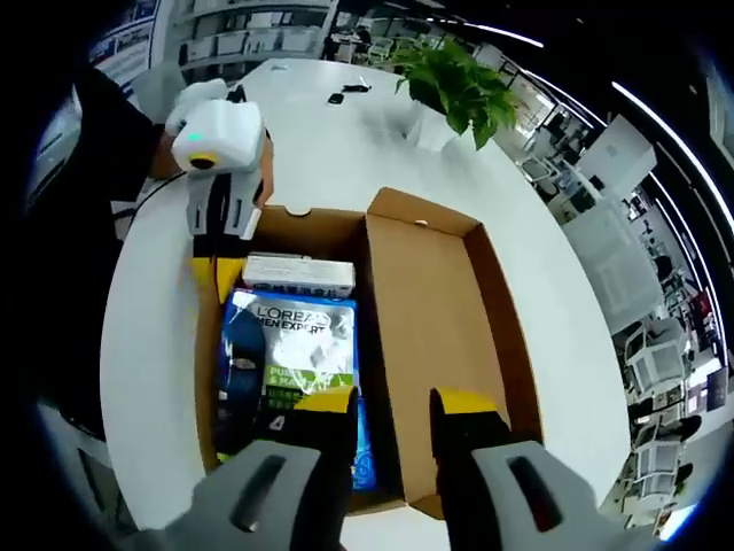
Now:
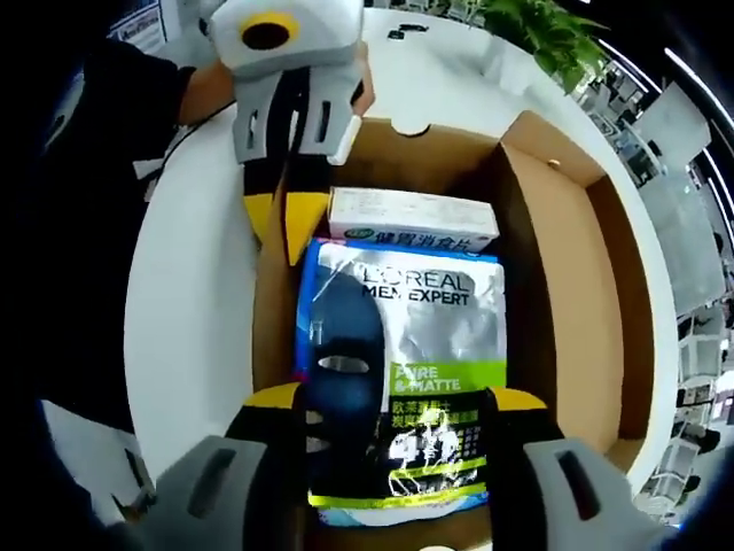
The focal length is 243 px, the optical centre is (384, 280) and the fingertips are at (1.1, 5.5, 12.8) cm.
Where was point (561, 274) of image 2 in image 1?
[398, 312]
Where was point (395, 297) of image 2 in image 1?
[274, 326]
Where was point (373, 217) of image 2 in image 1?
[268, 276]
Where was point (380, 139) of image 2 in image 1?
[279, 219]
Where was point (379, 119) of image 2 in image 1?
[276, 206]
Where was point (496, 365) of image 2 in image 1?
[344, 373]
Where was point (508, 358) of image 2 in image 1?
[359, 369]
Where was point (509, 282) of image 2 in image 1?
[361, 320]
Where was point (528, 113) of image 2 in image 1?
[386, 189]
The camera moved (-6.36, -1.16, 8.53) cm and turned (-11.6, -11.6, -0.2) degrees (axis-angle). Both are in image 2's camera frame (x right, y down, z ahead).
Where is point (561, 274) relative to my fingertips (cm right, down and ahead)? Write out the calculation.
Match in image 1: (398, 312)
Lens distortion: too large to triangulate
Depth ≈ 13.4 cm
Right of the camera ≈ 12.1 cm
Down from the camera ≈ -0.4 cm
Offset = (right, down, depth) - fingertips = (12.1, -0.4, 13.4) - (1.1, 5.5, 12.8) = (11.0, -5.9, 0.6) cm
Is that point where the fingertips would close? no
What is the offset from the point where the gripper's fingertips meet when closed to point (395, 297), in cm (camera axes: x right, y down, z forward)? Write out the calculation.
Match in image 1: (274, 326)
Lens distortion: too large to triangulate
Depth ≈ 13.8 cm
Right of the camera = (x - centre x) × depth / focal length = (395 - 384) × 13.8 / 243 = 0.6 cm
Down from the camera = (y - centre y) × depth / focal length = (297 - 280) × 13.8 / 243 = 1.0 cm
Offset = (right, down, depth) - fingertips = (0.6, 1.0, 13.8) - (1.1, 5.5, 12.8) = (-0.5, -4.5, 1.0) cm
Is that point where the fingertips would close? no
